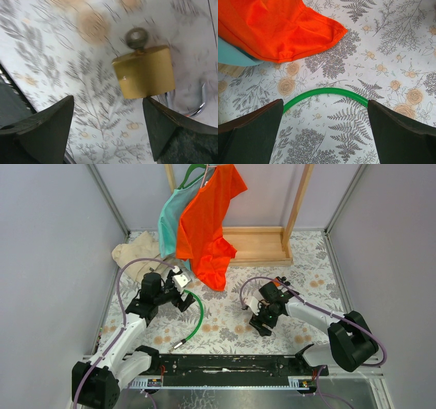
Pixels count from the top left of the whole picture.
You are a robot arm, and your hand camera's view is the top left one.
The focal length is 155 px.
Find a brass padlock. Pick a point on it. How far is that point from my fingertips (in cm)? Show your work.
Where the fingertips would meet: at (108, 99), depth ≈ 14.9 cm
Brass padlock: at (143, 76), depth ≈ 12.8 cm
Forward = object depth − fingertip depth = 12.8 − 14.9 = -2.1 cm
Right of the fingertips ≈ 3.0 cm
Down from the fingertips ≈ -2.1 cm
Total distance = √(forward² + right² + down²) = √((-2.1)² + 3.0² + (-2.1)²) = 4.2 cm
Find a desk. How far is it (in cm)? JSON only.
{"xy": [64, 64], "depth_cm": 15.7}
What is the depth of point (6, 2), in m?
0.135
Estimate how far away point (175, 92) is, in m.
0.152
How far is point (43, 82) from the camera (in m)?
0.173
